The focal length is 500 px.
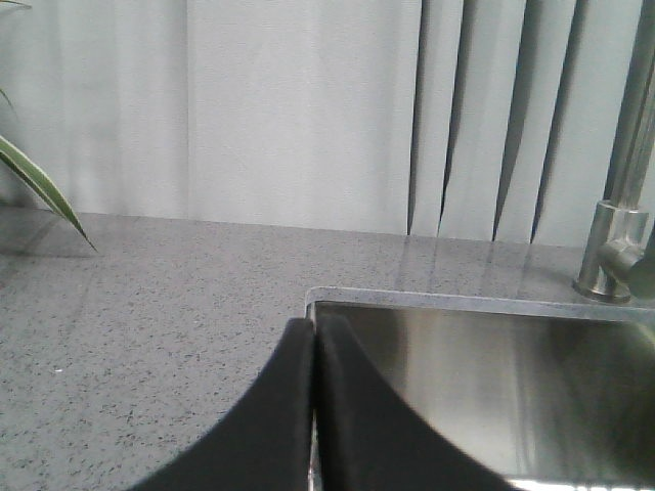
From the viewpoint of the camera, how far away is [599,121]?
23.49 inches

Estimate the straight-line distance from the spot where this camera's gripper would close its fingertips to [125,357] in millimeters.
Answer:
269

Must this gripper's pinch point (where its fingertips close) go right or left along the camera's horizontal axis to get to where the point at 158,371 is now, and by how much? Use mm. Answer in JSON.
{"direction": "left", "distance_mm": 104}

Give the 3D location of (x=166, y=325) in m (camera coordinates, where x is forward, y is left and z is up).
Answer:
(0.391, 0.115, -0.077)

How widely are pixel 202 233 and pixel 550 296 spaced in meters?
0.381

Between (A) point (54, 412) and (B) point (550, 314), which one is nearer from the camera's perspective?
(A) point (54, 412)

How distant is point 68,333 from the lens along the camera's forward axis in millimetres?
371

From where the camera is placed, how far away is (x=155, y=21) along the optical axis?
22.85 inches

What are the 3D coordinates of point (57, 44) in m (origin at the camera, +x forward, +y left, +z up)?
(0.591, 0.300, 0.212)

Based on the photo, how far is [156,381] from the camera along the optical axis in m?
0.324

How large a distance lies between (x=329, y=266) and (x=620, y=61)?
408 millimetres

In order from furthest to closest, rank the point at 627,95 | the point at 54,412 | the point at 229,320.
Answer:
1. the point at 627,95
2. the point at 229,320
3. the point at 54,412

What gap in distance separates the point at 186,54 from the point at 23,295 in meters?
0.320

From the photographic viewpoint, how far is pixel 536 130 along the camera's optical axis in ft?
1.979

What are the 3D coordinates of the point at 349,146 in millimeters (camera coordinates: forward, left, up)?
(623, -42, 98)

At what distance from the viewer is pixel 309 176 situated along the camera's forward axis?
0.635 meters

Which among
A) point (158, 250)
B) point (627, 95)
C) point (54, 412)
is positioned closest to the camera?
point (54, 412)

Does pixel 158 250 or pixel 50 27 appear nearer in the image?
pixel 158 250

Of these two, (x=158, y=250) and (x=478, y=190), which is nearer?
(x=158, y=250)

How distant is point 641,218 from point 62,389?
49.4 cm

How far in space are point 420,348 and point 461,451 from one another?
1.408 feet

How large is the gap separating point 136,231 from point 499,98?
0.453 meters

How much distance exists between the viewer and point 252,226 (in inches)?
24.99

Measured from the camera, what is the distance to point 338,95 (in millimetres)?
605

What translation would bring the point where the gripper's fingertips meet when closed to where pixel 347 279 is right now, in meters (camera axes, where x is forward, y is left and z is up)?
(0.382, -0.031, -0.023)

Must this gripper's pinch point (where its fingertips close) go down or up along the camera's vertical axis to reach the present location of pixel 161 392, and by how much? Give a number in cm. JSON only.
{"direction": "down", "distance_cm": 7.3}

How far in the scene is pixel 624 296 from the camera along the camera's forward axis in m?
0.487
